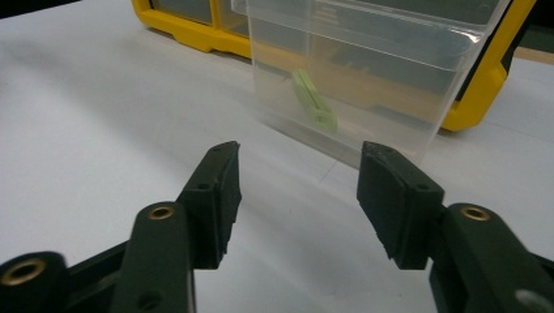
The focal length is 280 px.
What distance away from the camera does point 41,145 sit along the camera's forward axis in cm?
20.7

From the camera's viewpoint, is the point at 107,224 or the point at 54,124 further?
the point at 54,124

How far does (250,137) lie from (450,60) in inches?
5.51

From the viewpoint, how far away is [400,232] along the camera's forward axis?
79 mm

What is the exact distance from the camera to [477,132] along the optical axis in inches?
8.50

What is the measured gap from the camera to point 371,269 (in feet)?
0.462

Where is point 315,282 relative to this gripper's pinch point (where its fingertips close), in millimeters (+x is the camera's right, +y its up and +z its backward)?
(10, -52, -24)

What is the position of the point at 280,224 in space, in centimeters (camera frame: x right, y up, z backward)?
(0.3, -3.8, -16.0)

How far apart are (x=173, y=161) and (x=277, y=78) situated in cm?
9.1

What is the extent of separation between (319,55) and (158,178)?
0.125 meters

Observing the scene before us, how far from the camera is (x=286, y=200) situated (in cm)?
17.2

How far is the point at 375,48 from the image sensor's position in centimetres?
11.3

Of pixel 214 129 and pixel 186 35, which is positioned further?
pixel 186 35

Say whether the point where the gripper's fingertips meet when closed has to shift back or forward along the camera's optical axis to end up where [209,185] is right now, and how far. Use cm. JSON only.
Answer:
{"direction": "back", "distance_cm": 3.6}

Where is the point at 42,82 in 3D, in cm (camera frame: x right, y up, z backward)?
(-22.4, 7.2, -27.0)

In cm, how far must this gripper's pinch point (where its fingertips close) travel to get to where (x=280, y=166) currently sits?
8.0

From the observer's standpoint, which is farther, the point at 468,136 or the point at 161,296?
the point at 468,136

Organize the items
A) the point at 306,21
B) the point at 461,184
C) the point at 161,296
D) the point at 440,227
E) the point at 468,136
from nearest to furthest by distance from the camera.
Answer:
the point at 161,296, the point at 440,227, the point at 306,21, the point at 461,184, the point at 468,136

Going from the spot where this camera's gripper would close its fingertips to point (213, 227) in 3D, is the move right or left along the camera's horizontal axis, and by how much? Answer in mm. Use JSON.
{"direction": "left", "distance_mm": 26}

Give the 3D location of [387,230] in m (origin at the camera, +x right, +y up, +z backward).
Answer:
(0.034, -0.022, -0.086)

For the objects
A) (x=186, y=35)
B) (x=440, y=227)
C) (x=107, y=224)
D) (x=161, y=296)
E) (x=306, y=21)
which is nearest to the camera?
(x=161, y=296)

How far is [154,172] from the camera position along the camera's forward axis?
188mm

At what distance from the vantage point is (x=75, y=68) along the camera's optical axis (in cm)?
29.2

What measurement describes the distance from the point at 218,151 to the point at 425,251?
71 millimetres

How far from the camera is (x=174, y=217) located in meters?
0.070

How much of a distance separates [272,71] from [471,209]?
135 mm

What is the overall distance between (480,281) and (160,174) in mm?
177
